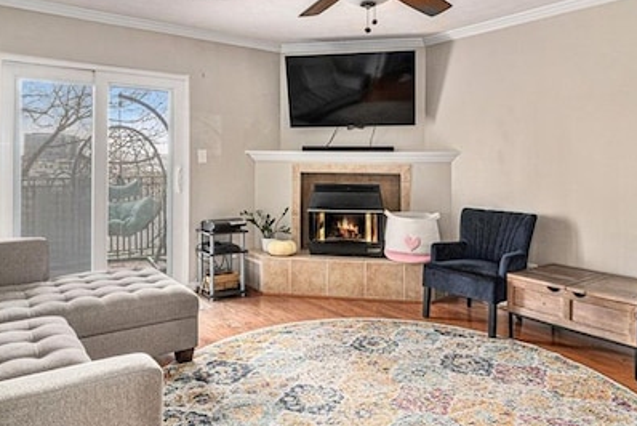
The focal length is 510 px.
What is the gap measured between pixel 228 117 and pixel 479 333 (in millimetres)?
3034

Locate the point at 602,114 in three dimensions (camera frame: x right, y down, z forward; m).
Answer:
(2.13, -0.74, 3.80)

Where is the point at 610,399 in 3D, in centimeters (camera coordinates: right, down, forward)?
(156, 99, 281)

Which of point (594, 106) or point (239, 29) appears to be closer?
point (594, 106)

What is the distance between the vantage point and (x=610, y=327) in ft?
10.6

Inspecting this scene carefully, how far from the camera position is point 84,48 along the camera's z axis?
4199mm

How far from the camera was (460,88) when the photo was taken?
4.83 meters

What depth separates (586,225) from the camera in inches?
156

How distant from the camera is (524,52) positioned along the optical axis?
4.27 m

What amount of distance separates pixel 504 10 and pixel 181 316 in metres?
3.41

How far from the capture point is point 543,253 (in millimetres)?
4280

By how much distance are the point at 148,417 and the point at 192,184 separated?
11.5 ft

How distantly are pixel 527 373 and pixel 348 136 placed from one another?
116 inches

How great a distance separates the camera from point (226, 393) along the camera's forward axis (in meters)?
2.82

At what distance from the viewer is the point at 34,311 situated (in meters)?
2.67

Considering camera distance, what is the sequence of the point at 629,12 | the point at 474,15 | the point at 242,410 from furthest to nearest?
1. the point at 474,15
2. the point at 629,12
3. the point at 242,410

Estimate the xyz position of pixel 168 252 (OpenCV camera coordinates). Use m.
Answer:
(-1.40, 0.36, 4.88)

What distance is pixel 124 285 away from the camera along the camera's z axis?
3.21 metres

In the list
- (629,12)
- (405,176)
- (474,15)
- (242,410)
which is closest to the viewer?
(242,410)

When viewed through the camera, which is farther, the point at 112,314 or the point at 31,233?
the point at 31,233

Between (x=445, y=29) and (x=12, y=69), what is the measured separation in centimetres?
369

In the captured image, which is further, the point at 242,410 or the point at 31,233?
the point at 31,233

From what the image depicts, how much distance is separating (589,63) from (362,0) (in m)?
2.30
